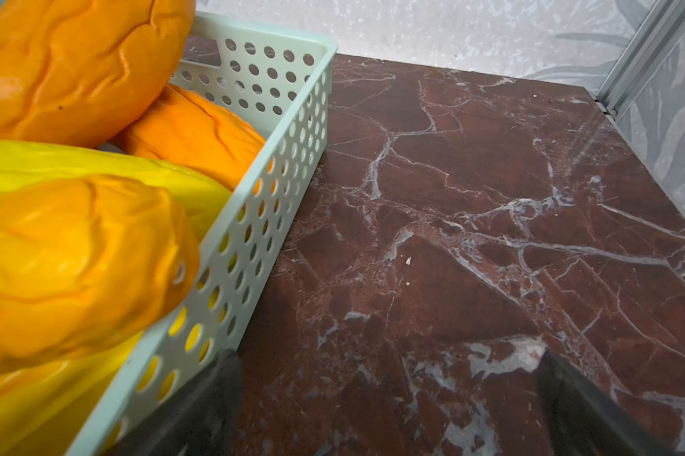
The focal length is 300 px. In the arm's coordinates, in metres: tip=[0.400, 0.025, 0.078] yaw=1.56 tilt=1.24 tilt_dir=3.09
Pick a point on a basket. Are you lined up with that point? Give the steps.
Basket: at (270, 78)
Spot straight below the gripper: (372, 411)
Gap right in the picture ~ -0.092 m
Gap up in the picture ~ 0.194 m
Picture right, in the arm's axes = (cos(yaw), sin(yaw)) = (cos(1.56), sin(1.56)) = (0.011, 1.000)
Picture up, in the arm's axes = (-sin(yaw), cos(yaw)) = (-1.000, 0.011)
Move = gap right * picture right + gap up * picture up = -0.092 * (0.011, 1.000) + 0.194 * (-1.000, 0.011) = (-0.195, -0.090) m
New position = tip + move = (0.400, 0.025) + (-0.195, -0.090) = (0.205, -0.065) m
Distance to move = sqrt((-0.195)**2 + (-0.090)**2) = 0.215 m
Lined up (within 0.02 m)? 0.215 >= 0.02, so no
